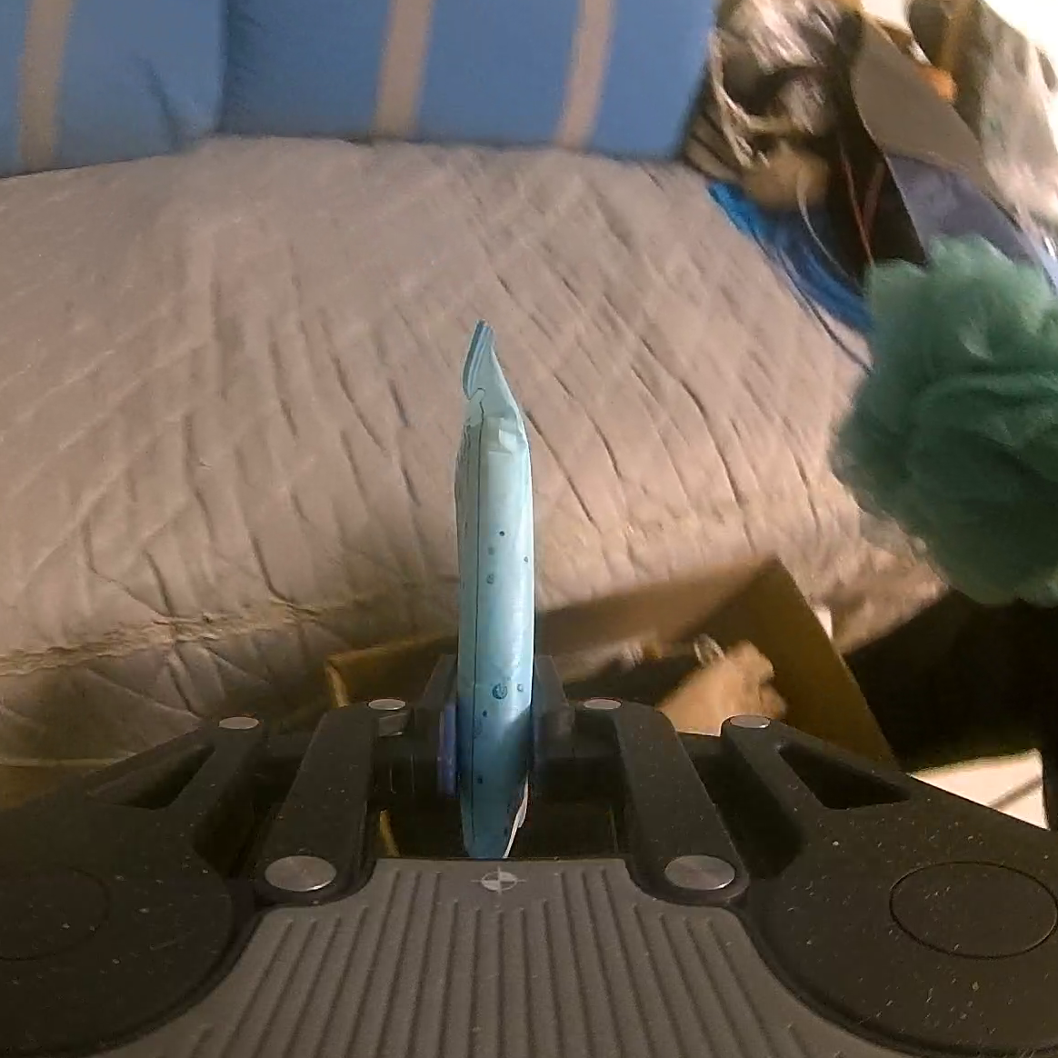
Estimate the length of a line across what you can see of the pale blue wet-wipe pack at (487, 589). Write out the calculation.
True span ~ 1.2 cm
Opposite edges: (460, 590), (533, 589)
Span in the image = sqrt((533 - 460)**2 + (590 - 589)**2) = 73 px
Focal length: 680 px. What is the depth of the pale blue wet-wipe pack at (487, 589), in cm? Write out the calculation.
Depth = focal length * true span / span in the image = 680 * 1.2 / 73 = 11.2 cm
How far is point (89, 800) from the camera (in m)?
0.063
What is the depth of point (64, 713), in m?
0.280
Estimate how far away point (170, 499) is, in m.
0.323
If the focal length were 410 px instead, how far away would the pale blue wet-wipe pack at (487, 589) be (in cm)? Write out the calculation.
Depth = focal length * true span / span in the image = 410 * 1.2 / 73 = 6.7 cm
